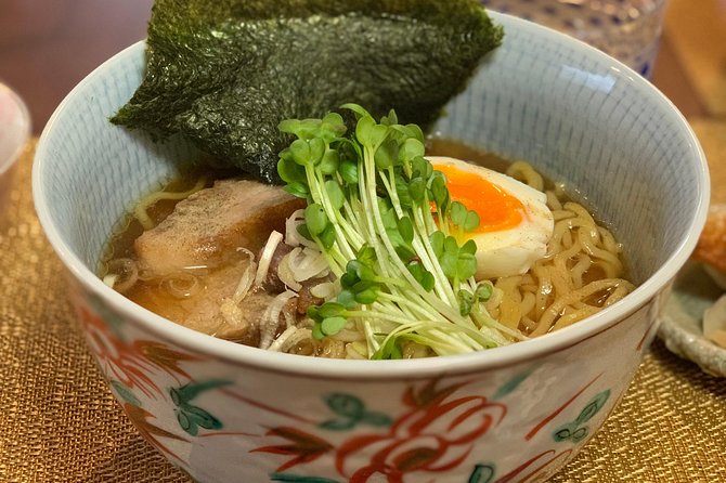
(1) Ignore everything else; how wide is the chashu pork slice at (212,258), in centimetres?
Solution: 4.4 cm
(2) How far is the chashu pork slice at (212,258) located from the egg yolk at (482,199), in centimetres?
Solution: About 7.6 cm apart.
